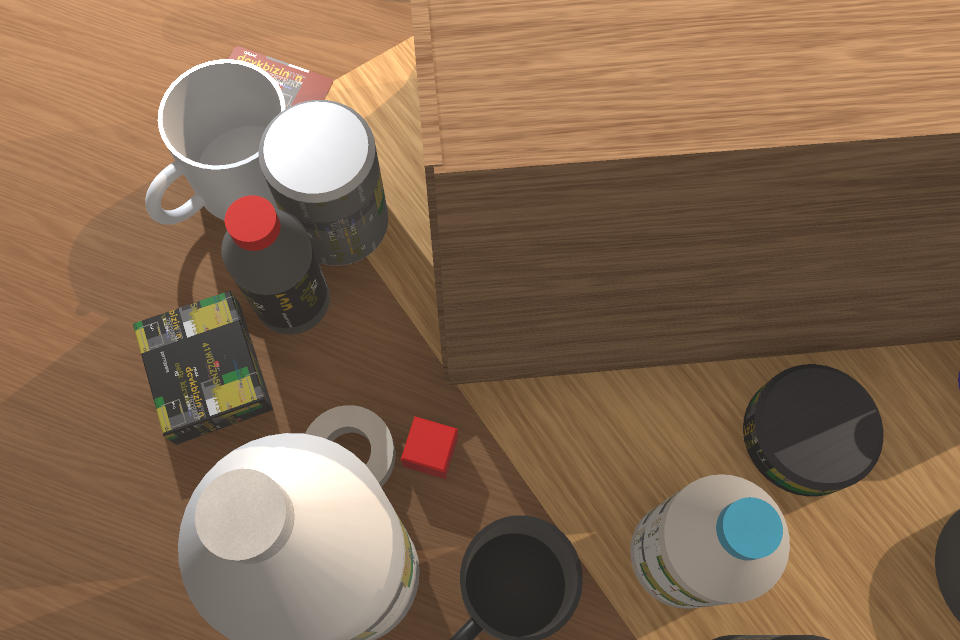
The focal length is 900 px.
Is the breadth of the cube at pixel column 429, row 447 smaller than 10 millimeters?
No.
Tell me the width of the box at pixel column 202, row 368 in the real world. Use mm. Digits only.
72
